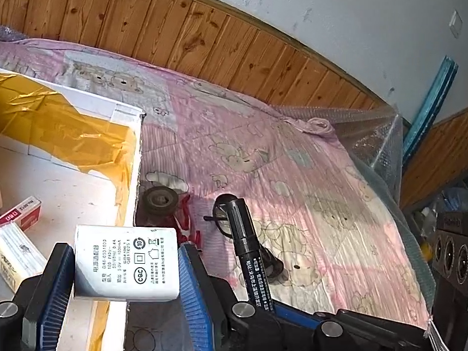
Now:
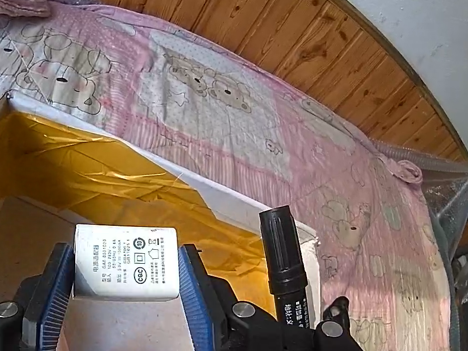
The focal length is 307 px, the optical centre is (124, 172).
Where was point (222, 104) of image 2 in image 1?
[117, 89]
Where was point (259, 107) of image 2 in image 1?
[151, 90]
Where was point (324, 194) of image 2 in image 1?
[212, 139]
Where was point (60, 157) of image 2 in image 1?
out of view
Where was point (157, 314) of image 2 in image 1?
[63, 194]
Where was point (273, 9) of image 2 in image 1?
[152, 18]
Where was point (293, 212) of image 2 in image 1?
[177, 147]
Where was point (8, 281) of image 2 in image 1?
out of view
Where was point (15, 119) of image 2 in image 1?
out of view
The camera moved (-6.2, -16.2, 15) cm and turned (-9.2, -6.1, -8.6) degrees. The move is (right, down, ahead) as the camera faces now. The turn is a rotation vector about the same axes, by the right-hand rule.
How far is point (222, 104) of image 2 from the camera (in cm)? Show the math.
Match in image 1: (117, 89)
Lens distortion: too large to triangulate
Depth by eye ≈ 43.3 cm
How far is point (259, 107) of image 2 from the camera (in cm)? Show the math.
Match in image 1: (151, 90)
Lens distortion: too large to triangulate
Depth by eye ≈ 46.7 cm
